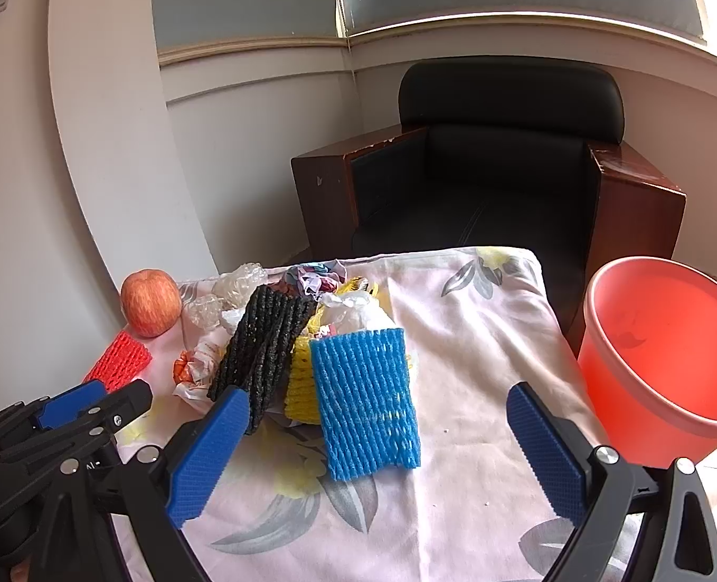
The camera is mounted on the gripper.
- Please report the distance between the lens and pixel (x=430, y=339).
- around 270 millimeters
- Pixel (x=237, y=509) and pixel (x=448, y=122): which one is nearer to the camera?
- pixel (x=237, y=509)
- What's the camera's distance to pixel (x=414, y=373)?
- around 247 millimeters
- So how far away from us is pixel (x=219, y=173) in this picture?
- around 985 millimeters
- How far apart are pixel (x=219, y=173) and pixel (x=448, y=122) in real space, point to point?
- around 805 millimeters
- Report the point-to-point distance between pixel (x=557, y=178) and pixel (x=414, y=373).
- around 874 millimeters
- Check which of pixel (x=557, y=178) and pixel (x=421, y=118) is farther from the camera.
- pixel (x=421, y=118)
